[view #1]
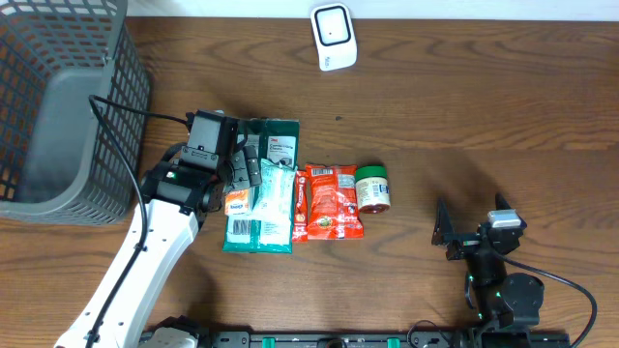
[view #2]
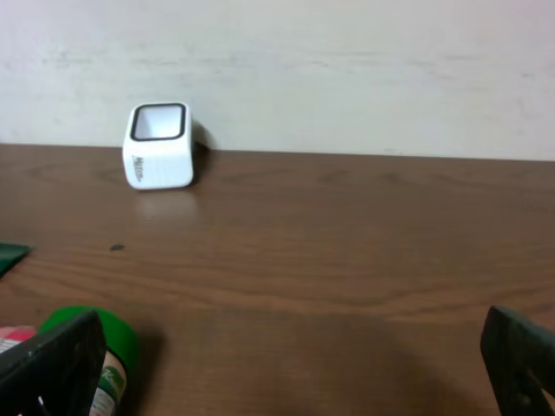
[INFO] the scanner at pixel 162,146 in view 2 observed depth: 19 inches.
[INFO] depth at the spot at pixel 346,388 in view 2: 10 inches.
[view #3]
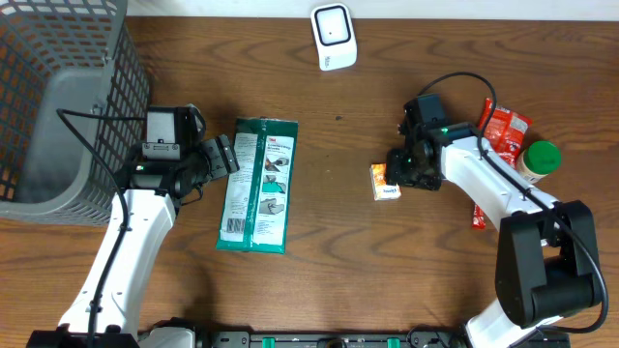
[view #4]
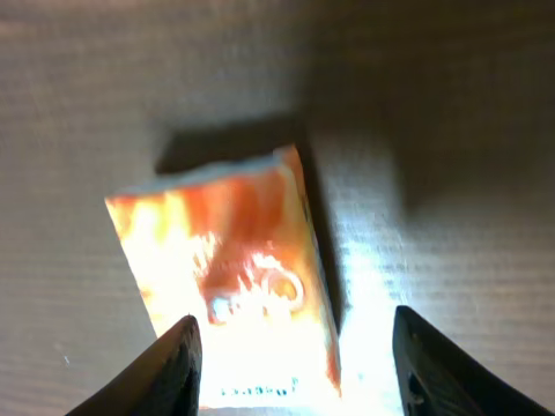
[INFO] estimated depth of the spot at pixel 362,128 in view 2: 23 inches.
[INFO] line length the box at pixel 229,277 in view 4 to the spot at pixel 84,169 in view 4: 3 inches.
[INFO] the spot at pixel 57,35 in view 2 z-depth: 22 inches.
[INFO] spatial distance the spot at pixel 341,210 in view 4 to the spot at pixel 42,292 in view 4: 5 inches.
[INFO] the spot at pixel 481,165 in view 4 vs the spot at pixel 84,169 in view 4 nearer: The spot at pixel 481,165 in view 4.
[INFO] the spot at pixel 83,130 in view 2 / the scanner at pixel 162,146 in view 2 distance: 10 inches.
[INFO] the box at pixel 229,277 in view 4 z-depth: 4 inches.
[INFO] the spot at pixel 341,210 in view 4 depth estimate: 5 inches.
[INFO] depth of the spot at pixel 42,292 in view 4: 6 inches.
